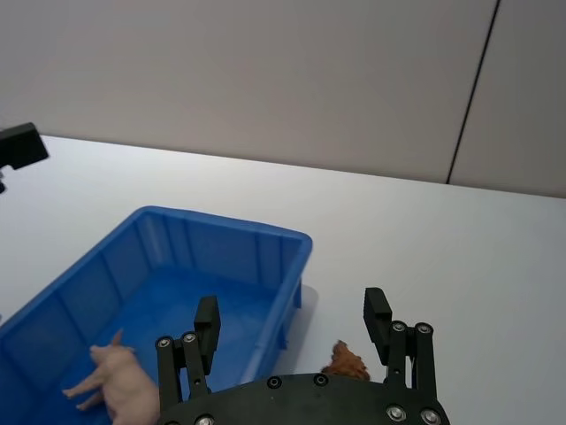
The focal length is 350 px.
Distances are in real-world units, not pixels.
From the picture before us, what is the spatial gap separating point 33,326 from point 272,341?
0.580 feet

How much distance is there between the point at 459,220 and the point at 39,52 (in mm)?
737

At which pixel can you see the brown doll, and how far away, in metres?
[345, 361], 0.216 metres

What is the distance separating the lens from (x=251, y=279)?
354 mm

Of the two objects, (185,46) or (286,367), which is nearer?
(286,367)

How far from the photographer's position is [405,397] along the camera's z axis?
0.105m

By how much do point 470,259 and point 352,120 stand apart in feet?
0.825

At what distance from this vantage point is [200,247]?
35.3cm

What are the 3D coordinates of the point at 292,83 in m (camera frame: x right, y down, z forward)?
(0.015, -0.191, 0.513)

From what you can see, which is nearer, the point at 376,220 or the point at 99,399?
the point at 99,399

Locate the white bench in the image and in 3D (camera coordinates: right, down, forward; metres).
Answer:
(424,230), at (0.177, 0.022, 0.430)

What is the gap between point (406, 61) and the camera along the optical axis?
44.8cm

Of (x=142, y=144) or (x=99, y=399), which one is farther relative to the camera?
(x=142, y=144)

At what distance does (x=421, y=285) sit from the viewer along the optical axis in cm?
36.1

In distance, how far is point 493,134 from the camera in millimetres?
460

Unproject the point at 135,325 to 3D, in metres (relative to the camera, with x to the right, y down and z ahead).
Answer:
(-0.136, 0.105, 0.322)

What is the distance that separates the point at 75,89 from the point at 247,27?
355 mm

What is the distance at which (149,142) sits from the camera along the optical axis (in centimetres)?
65.4

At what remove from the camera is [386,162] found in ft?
1.743
